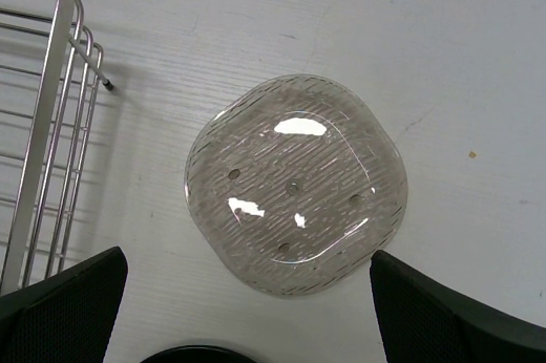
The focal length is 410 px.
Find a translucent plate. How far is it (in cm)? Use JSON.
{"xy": [296, 177], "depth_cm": 30.5}
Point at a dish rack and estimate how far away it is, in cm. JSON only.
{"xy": [16, 78], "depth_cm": 31.0}
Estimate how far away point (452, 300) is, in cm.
9.6
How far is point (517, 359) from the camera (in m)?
0.06
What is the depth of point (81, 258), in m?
0.31
